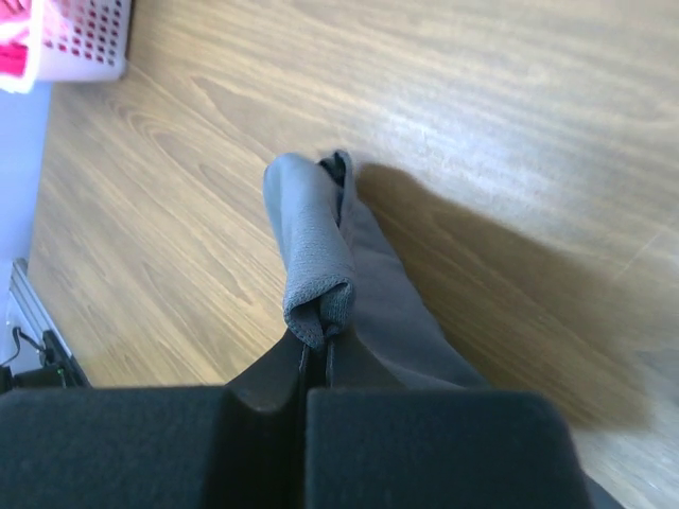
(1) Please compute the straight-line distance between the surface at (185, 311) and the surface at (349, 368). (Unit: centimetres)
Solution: approximately 40 centimetres
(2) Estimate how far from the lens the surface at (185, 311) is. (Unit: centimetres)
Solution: approximately 45 centimetres
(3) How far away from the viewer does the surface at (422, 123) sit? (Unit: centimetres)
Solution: approximately 27 centimetres
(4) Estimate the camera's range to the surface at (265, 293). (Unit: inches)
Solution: approximately 15 inches
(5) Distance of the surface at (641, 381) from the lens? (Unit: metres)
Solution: approximately 0.21 metres
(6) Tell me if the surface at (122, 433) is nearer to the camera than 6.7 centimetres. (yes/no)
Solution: yes
